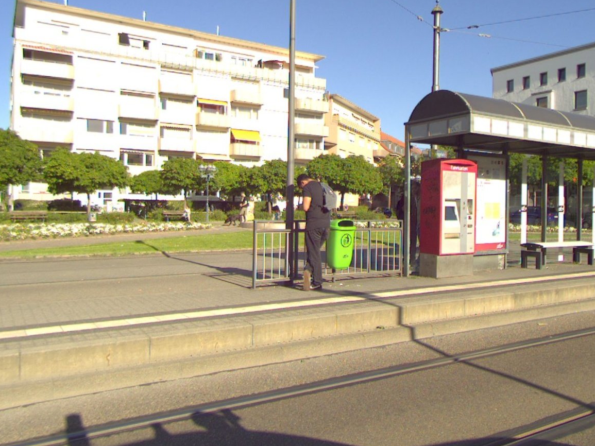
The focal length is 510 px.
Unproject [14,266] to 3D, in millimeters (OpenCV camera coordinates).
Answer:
(-5635, 832, 10020)

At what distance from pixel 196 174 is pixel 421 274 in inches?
1145

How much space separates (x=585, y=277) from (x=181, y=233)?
1419 centimetres

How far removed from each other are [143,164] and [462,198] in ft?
143

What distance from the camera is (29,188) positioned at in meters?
44.6

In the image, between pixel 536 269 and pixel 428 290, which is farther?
pixel 536 269

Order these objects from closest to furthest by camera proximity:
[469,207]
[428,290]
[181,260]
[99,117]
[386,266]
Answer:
[428,290] < [469,207] < [386,266] < [181,260] < [99,117]

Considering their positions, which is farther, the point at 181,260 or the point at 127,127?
the point at 127,127

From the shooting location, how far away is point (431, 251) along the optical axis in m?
8.50

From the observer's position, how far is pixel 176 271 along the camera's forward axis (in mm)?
8911

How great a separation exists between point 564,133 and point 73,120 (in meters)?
45.7

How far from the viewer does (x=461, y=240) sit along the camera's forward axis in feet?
28.9

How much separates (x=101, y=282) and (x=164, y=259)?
13.0 ft

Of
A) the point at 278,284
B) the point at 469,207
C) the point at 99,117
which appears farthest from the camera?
the point at 99,117

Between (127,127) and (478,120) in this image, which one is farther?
(127,127)

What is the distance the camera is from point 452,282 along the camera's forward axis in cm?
747

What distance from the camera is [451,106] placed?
778 cm

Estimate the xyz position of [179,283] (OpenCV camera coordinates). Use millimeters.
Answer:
(-1745, 852, 7456)

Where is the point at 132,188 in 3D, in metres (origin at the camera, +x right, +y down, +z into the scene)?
(-13.94, -2.79, 42.51)

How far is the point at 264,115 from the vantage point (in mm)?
56632

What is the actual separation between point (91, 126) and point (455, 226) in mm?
50389

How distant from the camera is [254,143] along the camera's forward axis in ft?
180

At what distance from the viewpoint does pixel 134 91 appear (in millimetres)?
49509
